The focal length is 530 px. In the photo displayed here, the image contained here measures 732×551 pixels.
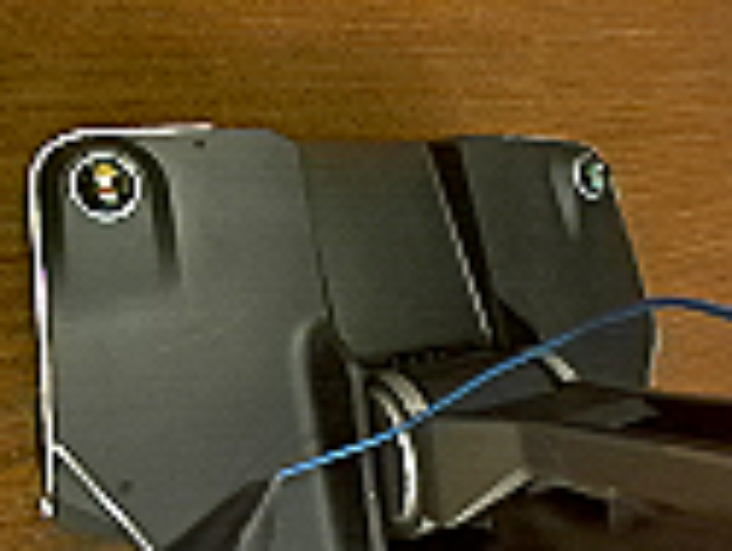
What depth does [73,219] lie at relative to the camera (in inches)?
16.05

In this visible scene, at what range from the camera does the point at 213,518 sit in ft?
0.333

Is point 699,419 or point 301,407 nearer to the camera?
point 699,419

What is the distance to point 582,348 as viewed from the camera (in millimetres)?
596

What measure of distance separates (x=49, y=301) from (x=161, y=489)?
162mm

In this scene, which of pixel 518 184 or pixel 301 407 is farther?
pixel 518 184

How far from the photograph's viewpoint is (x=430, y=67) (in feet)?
2.381

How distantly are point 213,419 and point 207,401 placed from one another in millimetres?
15

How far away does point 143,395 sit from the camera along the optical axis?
0.405 m

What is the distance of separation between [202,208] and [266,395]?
0.554 feet

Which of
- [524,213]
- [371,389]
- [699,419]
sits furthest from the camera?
[524,213]

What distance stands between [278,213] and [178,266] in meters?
0.100

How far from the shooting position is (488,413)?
0.375 m

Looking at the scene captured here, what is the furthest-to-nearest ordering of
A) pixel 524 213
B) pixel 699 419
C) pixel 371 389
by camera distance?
pixel 524 213 → pixel 371 389 → pixel 699 419

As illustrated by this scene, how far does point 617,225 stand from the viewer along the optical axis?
2.208 feet

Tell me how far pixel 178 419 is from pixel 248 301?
10.8cm

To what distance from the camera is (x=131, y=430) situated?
0.396m

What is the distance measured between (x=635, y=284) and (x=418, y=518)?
1.433 feet

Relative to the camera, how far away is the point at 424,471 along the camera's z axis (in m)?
0.390

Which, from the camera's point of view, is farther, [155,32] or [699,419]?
[155,32]

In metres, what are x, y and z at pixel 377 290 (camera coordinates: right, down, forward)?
(0.012, 0.015, 0.538)

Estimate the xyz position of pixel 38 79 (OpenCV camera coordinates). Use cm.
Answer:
(-38.8, -23.2, 62.1)

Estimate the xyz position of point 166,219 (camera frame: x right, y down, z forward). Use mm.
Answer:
(-166, -46, 440)
